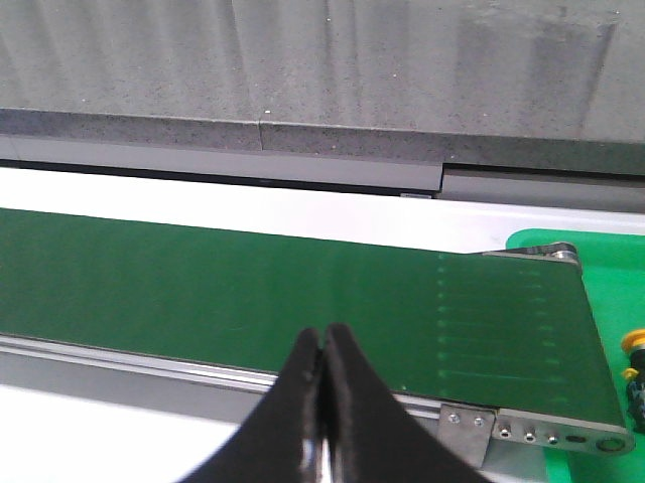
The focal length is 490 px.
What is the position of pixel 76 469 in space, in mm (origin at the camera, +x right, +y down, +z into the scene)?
(-177, 174, 364)

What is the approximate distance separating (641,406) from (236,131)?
478 mm

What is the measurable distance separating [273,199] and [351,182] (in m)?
0.101

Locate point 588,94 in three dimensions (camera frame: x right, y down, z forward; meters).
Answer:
(0.331, -0.167, 0.617)

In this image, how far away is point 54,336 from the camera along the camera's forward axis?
1.221ft

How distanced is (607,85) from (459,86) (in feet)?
0.605

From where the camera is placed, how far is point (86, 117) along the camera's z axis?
24.60 inches

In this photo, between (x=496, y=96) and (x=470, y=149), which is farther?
(x=496, y=96)

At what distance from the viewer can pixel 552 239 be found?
502 mm

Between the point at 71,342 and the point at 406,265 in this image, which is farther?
the point at 406,265

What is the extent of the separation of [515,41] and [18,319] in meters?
0.761

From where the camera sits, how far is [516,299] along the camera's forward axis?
387mm

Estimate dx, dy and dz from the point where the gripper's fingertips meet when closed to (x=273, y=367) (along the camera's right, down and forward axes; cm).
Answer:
(-3.5, 6.4, 22.8)

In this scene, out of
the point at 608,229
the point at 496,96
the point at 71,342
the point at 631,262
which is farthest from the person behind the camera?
the point at 496,96

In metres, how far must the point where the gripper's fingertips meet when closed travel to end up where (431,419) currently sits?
0.248

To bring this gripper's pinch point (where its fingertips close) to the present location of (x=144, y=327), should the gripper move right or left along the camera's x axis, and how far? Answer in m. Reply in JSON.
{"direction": "left", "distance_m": 0.135}

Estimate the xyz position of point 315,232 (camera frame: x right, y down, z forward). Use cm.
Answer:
(-0.4, 0.4, 57.1)

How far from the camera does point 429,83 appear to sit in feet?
2.181

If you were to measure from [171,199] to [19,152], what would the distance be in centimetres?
24.7

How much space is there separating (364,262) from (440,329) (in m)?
0.090

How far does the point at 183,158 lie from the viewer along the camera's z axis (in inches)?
25.74

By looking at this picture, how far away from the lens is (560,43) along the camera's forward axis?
768 mm

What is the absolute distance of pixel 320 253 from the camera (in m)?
0.436

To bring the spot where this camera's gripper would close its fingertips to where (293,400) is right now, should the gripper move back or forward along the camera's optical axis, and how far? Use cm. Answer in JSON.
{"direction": "back", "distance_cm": 3.5}

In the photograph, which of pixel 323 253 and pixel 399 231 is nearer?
pixel 323 253

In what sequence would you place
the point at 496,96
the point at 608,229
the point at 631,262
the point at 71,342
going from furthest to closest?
the point at 496,96 > the point at 608,229 > the point at 631,262 > the point at 71,342

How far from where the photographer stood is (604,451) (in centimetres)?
31.1
